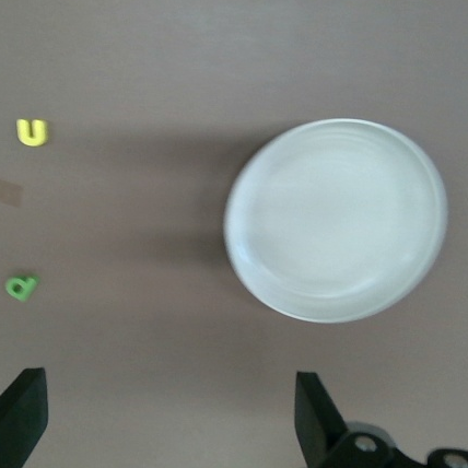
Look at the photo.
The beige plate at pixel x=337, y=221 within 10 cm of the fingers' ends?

nope

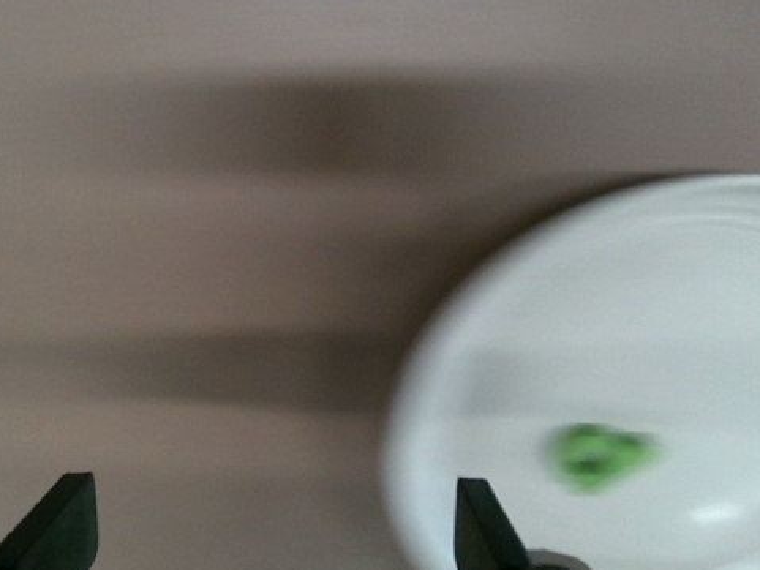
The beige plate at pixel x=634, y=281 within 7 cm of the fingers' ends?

nope

